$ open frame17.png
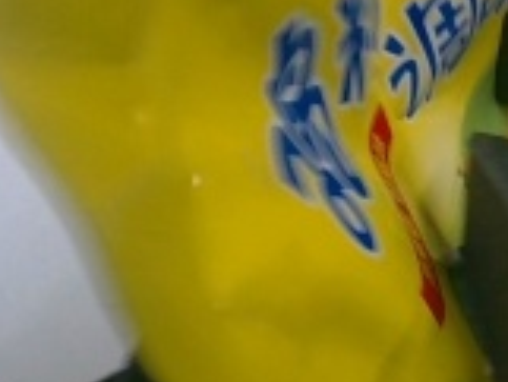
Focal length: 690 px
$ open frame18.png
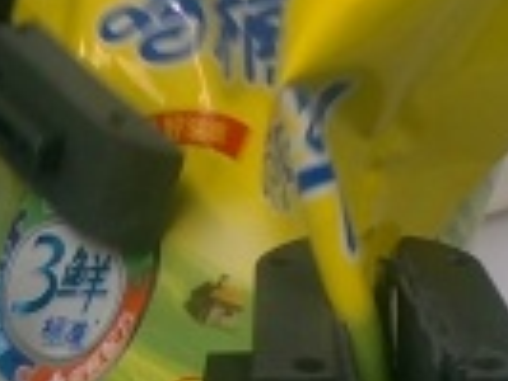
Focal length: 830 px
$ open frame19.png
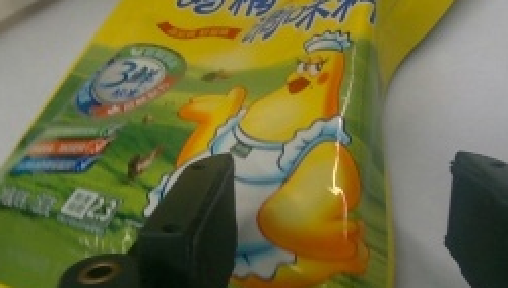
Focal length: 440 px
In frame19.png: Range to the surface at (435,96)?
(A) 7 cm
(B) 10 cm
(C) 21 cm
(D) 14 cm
(D) 14 cm
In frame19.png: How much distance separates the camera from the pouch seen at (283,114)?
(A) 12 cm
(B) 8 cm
(A) 12 cm
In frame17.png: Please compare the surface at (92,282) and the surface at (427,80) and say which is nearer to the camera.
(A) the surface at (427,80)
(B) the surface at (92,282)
(A) the surface at (427,80)
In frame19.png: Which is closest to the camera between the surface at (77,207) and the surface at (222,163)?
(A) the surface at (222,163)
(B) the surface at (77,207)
(A) the surface at (222,163)
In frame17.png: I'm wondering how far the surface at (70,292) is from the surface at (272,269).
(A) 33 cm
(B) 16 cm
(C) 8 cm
(B) 16 cm
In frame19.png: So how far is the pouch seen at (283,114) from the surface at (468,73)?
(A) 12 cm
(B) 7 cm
(B) 7 cm
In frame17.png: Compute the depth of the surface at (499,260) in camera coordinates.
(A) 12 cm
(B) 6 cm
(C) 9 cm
(C) 9 cm
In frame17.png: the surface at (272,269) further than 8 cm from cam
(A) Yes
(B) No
(B) No
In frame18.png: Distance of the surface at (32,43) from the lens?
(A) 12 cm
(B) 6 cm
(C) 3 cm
(A) 12 cm
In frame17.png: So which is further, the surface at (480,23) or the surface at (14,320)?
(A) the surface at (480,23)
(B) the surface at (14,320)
(B) the surface at (14,320)
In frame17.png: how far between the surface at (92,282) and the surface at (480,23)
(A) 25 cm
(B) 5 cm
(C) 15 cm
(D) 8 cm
(C) 15 cm
